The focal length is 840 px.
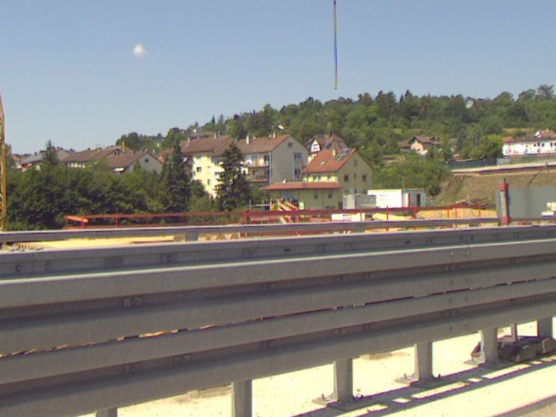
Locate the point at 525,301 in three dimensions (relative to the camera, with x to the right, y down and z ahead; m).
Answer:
(1.96, 0.72, 7.15)

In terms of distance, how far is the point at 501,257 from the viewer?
6.96 meters

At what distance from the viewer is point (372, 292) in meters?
5.54

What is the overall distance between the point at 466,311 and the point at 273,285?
2129mm

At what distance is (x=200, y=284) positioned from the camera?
14.6ft

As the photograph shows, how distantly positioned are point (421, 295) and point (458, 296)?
0.51 metres

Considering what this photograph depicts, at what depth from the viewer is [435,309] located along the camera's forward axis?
624cm

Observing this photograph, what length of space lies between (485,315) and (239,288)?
8.48ft

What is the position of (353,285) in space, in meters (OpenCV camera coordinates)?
(0.45, 0.46, 5.39)

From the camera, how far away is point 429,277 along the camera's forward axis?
19.7 feet

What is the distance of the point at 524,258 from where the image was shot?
7.20 metres

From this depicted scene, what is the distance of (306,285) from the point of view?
5081mm

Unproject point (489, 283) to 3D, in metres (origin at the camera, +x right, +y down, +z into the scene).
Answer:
(1.56, 0.54, 6.64)

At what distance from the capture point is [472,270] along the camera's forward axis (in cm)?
647

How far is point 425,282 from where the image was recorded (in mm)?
5993

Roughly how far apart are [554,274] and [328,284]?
11.1 ft

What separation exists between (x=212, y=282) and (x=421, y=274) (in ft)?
6.52
